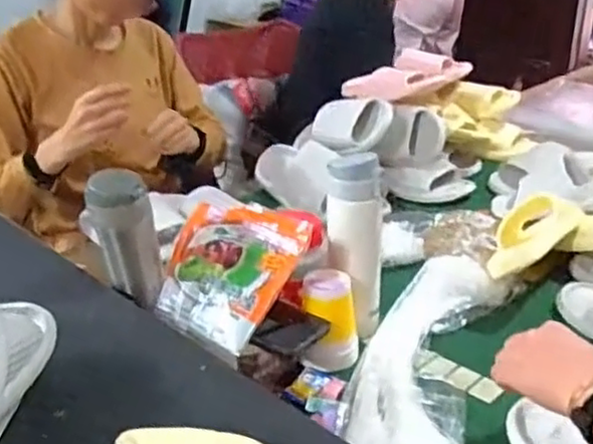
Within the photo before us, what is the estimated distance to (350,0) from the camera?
6.243 feet

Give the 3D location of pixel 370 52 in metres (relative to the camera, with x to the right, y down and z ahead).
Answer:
(0.207, -0.475, 1.991)

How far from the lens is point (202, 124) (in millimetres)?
1402

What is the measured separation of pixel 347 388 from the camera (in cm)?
76.8

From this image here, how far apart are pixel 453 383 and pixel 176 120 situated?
2.118ft

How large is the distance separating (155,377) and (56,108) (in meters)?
0.676

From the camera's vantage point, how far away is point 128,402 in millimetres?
614

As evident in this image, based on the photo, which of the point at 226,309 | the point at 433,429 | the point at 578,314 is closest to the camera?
the point at 433,429

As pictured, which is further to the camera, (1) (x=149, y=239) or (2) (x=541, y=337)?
(1) (x=149, y=239)

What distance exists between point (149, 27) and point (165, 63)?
0.073 meters

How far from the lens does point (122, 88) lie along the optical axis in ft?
3.500

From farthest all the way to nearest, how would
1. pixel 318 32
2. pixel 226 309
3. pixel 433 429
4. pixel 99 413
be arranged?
1. pixel 318 32
2. pixel 226 309
3. pixel 433 429
4. pixel 99 413

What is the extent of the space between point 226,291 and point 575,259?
0.518m

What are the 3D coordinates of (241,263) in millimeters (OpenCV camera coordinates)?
(-62, 47, 795)

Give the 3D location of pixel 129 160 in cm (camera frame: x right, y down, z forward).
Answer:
(-31.1, -11.4, 130.6)

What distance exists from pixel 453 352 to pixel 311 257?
21.5cm

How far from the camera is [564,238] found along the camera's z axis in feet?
3.297

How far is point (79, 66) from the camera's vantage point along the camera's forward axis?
1201 mm

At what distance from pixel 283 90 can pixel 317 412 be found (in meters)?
1.413

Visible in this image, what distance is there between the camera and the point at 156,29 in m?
1.376

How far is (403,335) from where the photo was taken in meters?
0.832

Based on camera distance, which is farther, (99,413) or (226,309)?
(226,309)

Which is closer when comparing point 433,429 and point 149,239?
point 433,429
